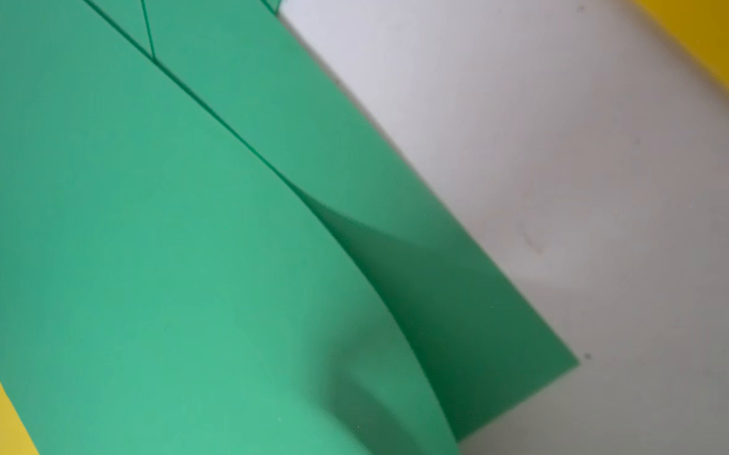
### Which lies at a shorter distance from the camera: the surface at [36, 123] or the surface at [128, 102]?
surface at [128, 102]

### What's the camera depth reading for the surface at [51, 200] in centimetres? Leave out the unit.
16.2

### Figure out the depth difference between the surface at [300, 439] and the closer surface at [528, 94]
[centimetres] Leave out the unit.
2.9

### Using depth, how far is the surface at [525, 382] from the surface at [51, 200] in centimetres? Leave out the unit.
18.2

